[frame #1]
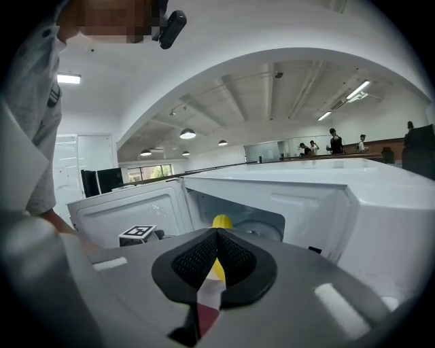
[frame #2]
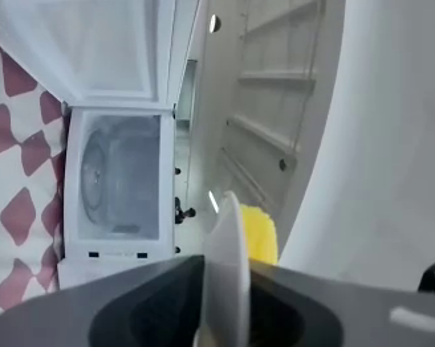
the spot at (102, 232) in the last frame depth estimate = 0.37 metres
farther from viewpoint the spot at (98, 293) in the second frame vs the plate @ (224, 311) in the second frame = The plate @ (224, 311) in the second frame
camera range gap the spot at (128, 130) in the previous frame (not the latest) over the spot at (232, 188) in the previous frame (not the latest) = 1.62 metres
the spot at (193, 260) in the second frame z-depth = 0.10 metres
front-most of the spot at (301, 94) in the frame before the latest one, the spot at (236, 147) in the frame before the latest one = The spot at (301, 94) in the frame before the latest one
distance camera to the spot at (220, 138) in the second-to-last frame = 5.46 metres
